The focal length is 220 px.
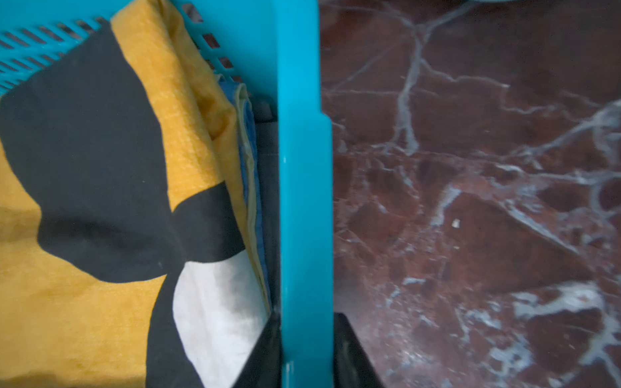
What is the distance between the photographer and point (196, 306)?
0.359 feet

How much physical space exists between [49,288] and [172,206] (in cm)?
14.2

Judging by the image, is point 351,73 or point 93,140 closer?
point 93,140

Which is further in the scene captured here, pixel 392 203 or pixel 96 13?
pixel 392 203

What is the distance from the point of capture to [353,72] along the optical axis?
0.552 ft

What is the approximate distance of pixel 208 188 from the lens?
9.6cm

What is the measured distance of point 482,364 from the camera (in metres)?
0.163

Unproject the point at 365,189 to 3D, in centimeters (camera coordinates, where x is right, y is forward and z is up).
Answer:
(4.1, 17.0, 0.3)

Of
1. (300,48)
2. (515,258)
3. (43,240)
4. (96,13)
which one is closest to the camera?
(300,48)

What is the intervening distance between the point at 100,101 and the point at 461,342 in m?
0.260

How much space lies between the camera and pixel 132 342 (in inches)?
5.77

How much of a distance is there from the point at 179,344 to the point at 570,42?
1.005 feet

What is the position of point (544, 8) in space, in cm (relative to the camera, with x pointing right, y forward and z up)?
(15.3, 14.8, 11.3)

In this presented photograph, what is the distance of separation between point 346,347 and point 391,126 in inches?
5.51

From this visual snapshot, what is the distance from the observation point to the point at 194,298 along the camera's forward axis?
109 mm

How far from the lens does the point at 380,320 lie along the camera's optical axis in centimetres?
17.3

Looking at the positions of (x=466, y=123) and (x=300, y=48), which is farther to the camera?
(x=466, y=123)

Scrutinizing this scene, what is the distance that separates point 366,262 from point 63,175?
0.639ft

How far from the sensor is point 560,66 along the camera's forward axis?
0.148m

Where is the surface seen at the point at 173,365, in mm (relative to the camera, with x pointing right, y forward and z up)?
(-87, 141, -101)

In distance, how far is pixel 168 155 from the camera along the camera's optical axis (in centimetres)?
9.6

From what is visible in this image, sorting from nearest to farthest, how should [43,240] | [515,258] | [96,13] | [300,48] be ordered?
[300,48] < [96,13] < [43,240] < [515,258]

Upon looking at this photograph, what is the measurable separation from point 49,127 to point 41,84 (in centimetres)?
2.1
